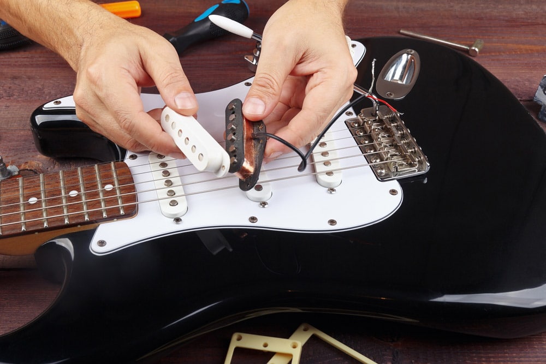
(1) length the black pickup with copper plate at column 244, row 144 please
Use cm. No need to be exact. Answer in a sentence.
Solution: Along its longest axis, the black pickup with copper plate at column 244, row 144 measures 8 cm.
(2) Along whichever side is longest, how long is the white pickguard at column 243, row 211? Use cm. No need to be exact. Answer in a sentence.
Solution: The physical length of the white pickguard at column 243, row 211 comes to roughly 27 cm.
(3) Quick one: depth of the guitar bridge at column 387, row 144? Use cm. No need to be exact. Answer in a sentence.
Solution: The z-distance from the camera to the guitar bridge at column 387, row 144 is 74 cm.
(4) How far does the guitar bridge at column 387, row 144 extend at its longest? Use cm. No need to be exact. Answer in a sentence.
Solution: The real-world length of the guitar bridge at column 387, row 144 comes to approximately 8 cm.
(5) In this picture, how far from the camera is the white pickguard at column 243, row 211? Use cm. No need to be exact. Answer in a sentence.
Solution: The white pickguard at column 243, row 211 appears at a camera distance of 69 cm.
